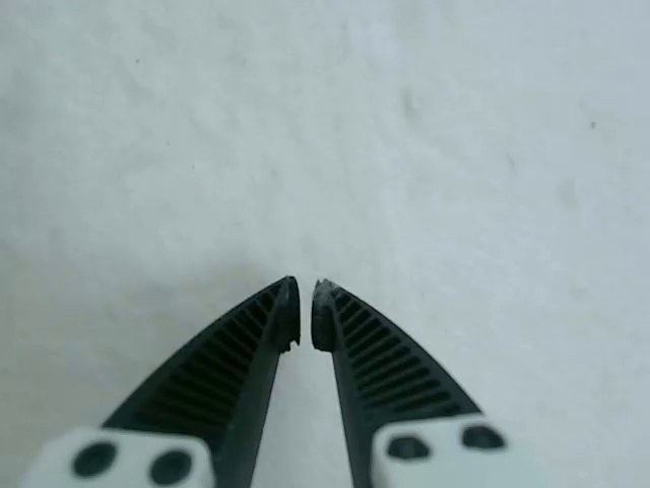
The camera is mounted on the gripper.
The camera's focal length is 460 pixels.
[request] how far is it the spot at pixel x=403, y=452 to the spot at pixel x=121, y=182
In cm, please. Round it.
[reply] 13 centimetres
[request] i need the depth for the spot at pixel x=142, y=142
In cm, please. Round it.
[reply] 16 centimetres
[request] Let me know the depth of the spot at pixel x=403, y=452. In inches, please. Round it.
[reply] 3 inches
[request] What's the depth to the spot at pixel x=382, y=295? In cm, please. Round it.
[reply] 17 centimetres
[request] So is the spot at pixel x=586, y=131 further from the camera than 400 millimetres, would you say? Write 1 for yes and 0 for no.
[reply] 0
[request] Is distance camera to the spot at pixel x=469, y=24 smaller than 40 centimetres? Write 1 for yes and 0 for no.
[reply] 1
